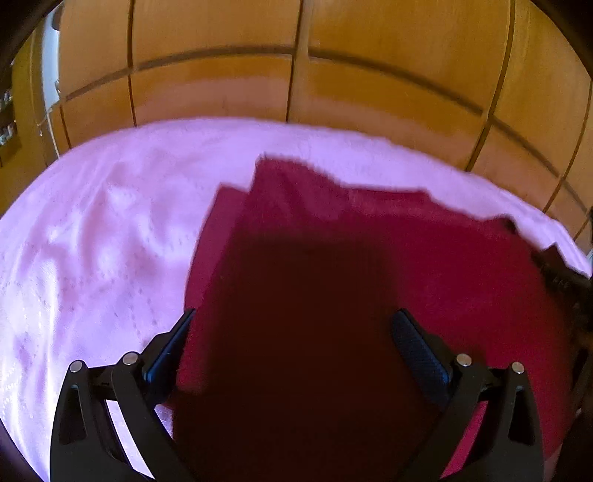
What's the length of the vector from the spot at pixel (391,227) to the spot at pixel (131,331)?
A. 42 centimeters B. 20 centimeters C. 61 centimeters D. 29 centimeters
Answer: B
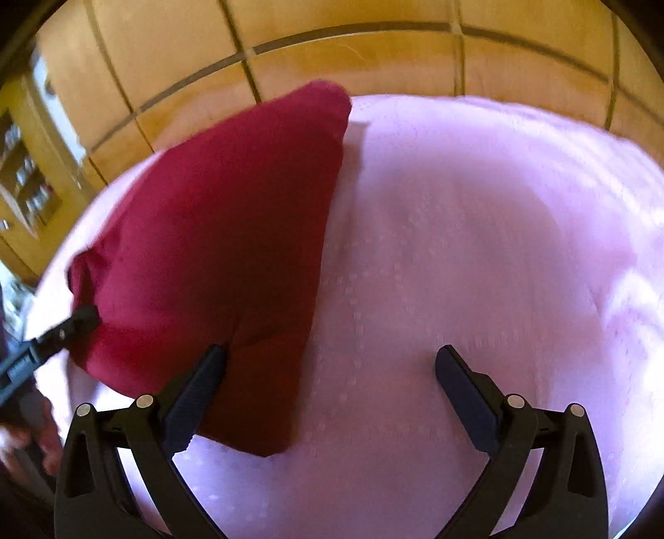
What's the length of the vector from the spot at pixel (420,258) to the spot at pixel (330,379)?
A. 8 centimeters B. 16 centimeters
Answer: A
